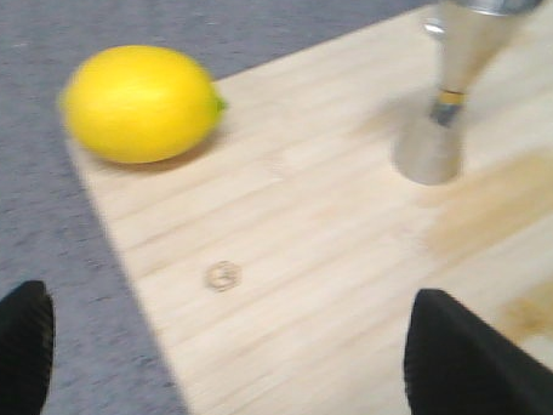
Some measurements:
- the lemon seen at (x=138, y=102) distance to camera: 31.1cm
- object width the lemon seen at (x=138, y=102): 8.0cm
